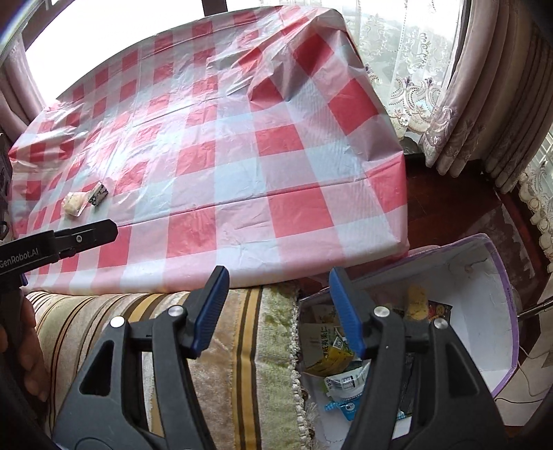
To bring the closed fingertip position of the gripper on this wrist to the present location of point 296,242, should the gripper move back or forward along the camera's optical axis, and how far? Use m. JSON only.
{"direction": "forward", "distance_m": 0.061}

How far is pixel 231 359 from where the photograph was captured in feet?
0.361

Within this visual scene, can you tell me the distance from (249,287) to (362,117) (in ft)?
0.727

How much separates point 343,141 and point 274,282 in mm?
183

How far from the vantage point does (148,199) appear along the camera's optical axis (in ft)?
0.760

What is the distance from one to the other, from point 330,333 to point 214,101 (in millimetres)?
407

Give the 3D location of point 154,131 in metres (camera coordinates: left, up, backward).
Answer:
(0.226, 0.150, -0.313)

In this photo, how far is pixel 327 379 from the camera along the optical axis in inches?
7.61

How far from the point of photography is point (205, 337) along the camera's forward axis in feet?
0.229

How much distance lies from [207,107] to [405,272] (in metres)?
0.414

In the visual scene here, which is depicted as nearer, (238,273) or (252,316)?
(252,316)

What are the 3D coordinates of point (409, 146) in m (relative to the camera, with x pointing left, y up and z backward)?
(-0.708, 0.377, -0.968)

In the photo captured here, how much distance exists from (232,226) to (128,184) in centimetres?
18.9

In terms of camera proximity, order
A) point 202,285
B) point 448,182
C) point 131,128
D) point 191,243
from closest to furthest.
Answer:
1. point 202,285
2. point 191,243
3. point 131,128
4. point 448,182

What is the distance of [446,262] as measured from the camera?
28.9 cm

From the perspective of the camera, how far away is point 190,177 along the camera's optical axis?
0.797 feet

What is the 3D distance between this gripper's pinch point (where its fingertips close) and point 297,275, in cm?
5.5

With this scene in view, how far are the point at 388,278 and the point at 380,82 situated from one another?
0.858 metres

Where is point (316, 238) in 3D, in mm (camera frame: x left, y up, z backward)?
(-33, -21, -191)

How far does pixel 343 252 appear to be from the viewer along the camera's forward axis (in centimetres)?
18.2

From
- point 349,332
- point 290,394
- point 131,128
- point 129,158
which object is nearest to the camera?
point 349,332

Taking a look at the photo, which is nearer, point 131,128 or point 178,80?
point 131,128

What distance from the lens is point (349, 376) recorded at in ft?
0.618

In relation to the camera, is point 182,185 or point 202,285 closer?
point 202,285

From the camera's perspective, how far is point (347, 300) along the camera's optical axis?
0.279ft

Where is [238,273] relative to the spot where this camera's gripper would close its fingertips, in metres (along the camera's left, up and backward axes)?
(0.037, -0.013, -0.047)

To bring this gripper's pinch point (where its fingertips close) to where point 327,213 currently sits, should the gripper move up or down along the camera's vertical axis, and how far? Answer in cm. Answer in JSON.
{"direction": "up", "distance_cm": 3.8}
